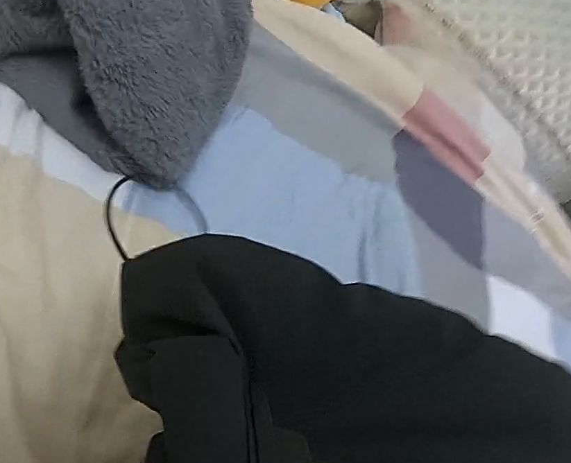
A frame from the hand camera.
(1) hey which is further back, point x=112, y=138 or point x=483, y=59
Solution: point x=483, y=59
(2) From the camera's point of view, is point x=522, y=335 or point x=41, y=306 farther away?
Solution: point x=522, y=335
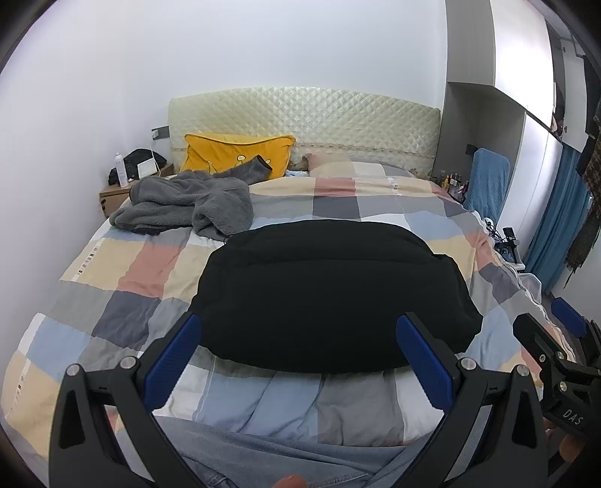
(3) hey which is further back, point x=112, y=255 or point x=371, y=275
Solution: point x=112, y=255
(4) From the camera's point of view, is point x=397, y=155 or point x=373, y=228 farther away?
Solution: point x=397, y=155
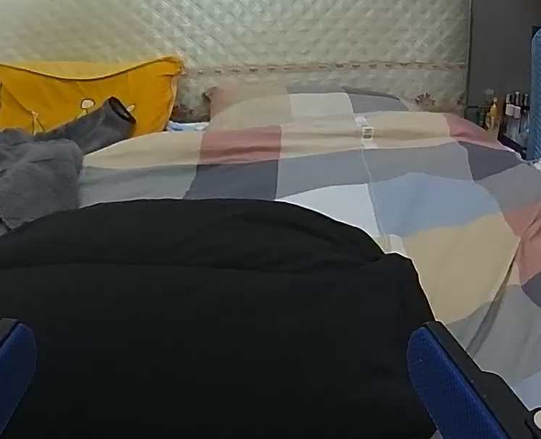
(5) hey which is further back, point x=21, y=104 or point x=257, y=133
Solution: point x=21, y=104
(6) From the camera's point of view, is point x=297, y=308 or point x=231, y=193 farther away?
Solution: point x=231, y=193
